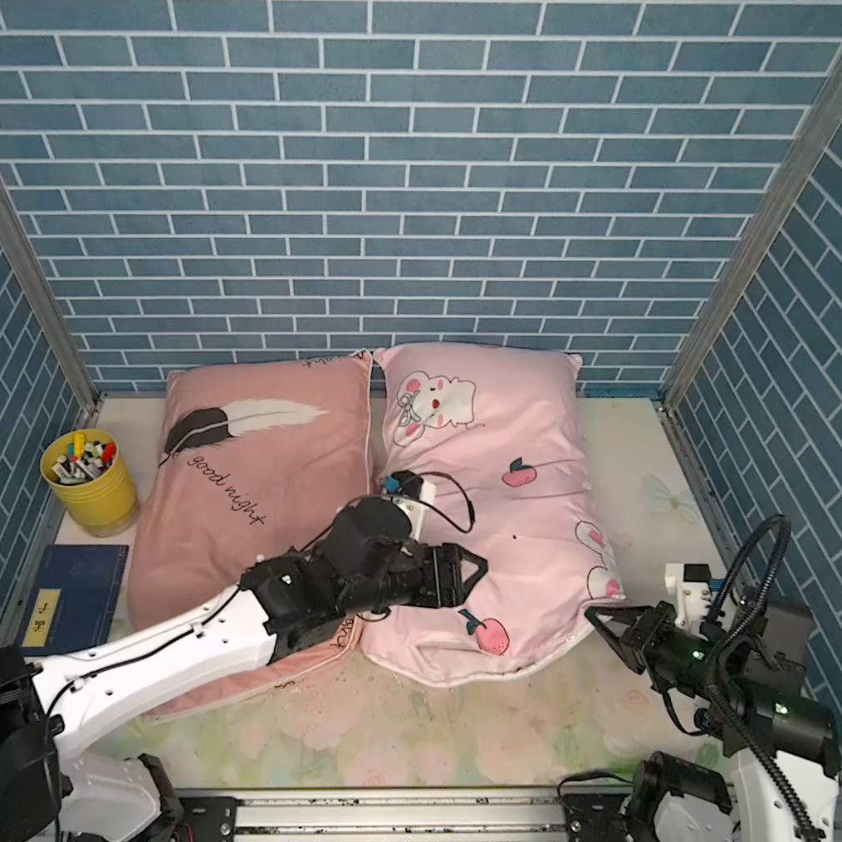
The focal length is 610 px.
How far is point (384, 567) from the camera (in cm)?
58.0
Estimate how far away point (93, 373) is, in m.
1.230
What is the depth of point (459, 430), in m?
1.029
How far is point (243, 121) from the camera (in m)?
0.868
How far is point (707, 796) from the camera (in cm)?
64.5
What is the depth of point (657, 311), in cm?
112.5
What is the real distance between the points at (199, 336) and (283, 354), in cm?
16.3
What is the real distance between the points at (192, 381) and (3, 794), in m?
0.855
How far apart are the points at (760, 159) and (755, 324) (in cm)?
25.5
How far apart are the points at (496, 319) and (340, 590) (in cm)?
73.3
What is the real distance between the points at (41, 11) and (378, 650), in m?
0.939
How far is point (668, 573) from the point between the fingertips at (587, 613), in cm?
10.6
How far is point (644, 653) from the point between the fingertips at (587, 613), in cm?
10.9
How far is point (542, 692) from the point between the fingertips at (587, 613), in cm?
17.3
